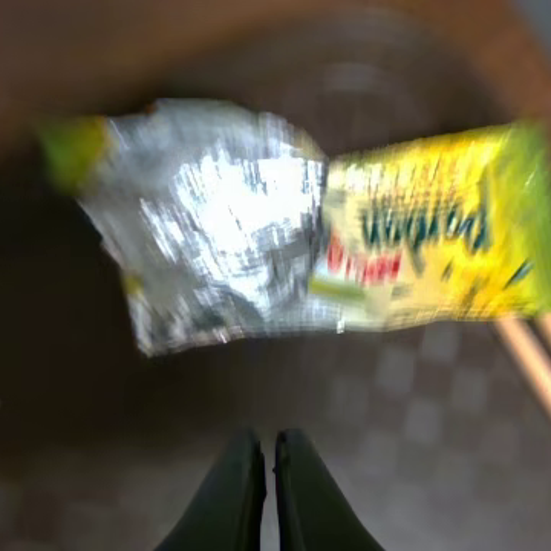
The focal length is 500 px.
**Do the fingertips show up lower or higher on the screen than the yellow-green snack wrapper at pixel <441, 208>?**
In the image, the fingertips appear lower than the yellow-green snack wrapper at pixel <441, 208>.

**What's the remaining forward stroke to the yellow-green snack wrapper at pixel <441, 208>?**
Roughly 0.077 meters.

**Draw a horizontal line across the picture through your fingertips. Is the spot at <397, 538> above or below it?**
The spot at <397, 538> appears below the fingertips in the picture.

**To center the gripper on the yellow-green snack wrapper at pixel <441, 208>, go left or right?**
Hmm, right.

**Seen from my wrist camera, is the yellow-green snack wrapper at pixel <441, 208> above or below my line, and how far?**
Roughly 0.023 meters up.

